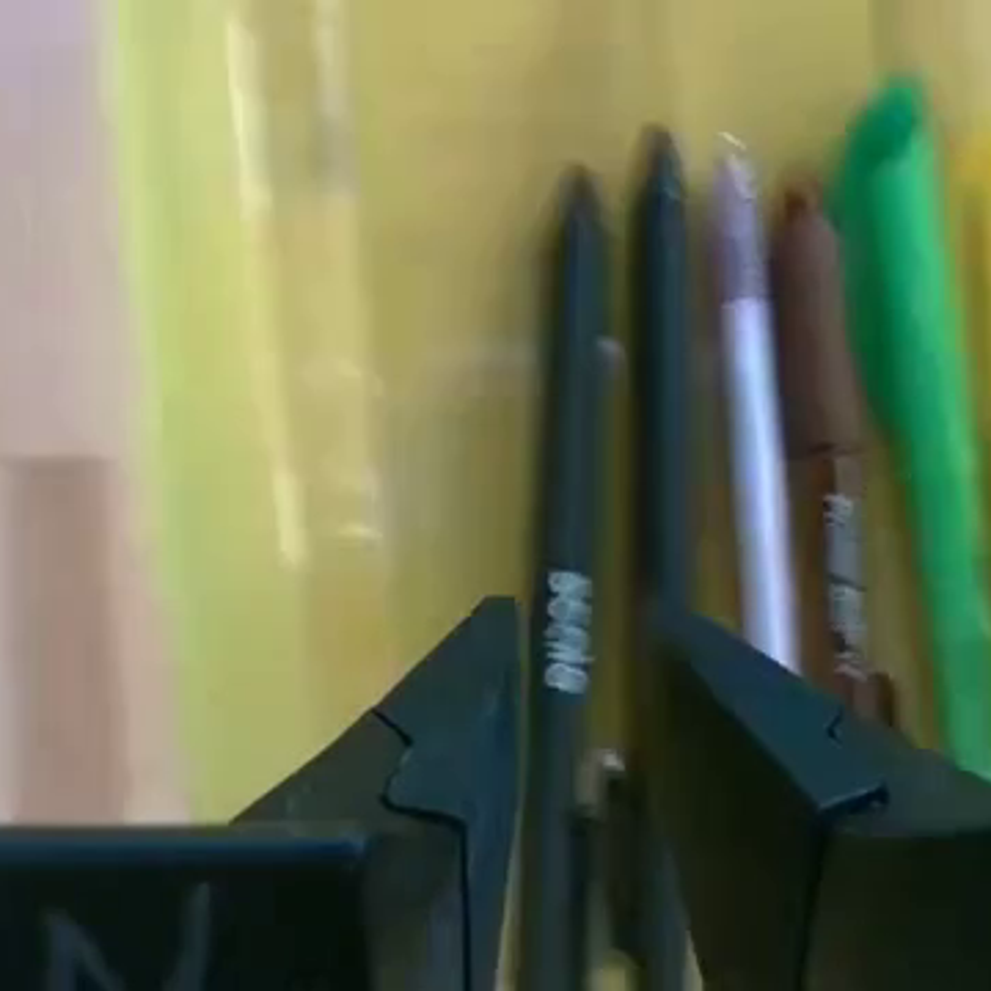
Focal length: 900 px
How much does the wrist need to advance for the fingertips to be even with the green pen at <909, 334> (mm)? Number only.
42

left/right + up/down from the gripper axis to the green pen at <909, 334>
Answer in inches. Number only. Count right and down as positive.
(2.0, -1.2)

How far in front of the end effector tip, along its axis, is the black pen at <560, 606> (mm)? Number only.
25

